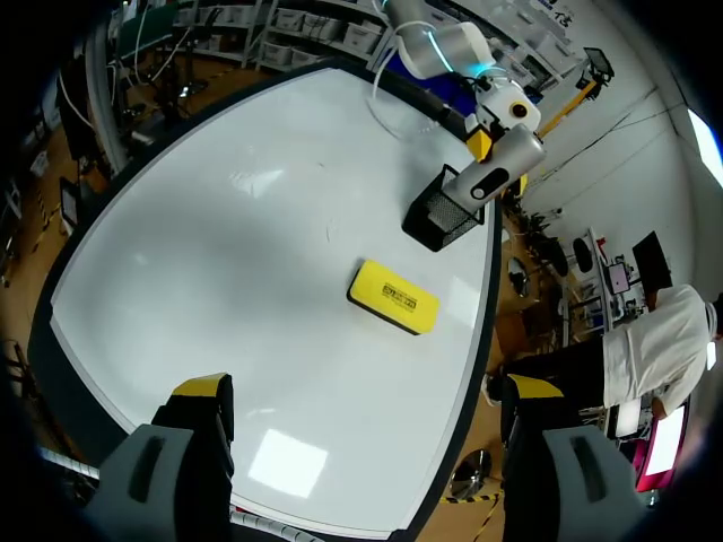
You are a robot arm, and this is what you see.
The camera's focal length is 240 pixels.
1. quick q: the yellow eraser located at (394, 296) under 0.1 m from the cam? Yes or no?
No.
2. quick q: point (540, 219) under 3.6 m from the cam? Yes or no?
Yes.
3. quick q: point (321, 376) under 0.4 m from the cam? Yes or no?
Yes.
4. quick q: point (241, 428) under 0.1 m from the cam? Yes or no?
No.
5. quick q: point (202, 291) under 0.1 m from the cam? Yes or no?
No.
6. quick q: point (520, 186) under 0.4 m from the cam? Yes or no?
Yes.
